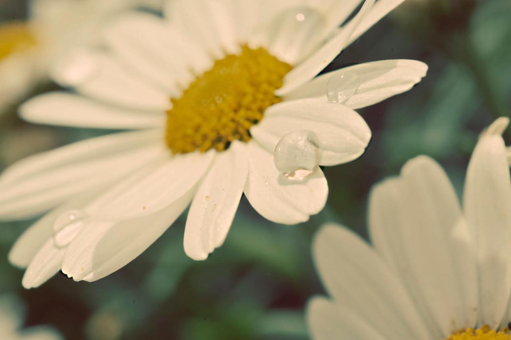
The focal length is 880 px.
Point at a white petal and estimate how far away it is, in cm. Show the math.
Position in the image: (427, 243)
Opposite edges: (403, 168), (456, 329)
Span in pixels = sqrt((456 - 403)**2 + (329 - 168)**2) = 169 px
True span ~ 1.6 cm
Distance = focal length * true span / span in pixels = 880 * 1.6 / 169 = 8.3 cm
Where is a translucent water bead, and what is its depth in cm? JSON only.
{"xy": [297, 154], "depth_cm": 8.1}
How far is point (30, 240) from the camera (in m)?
0.098
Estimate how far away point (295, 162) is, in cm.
8.1
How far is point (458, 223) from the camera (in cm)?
8.0
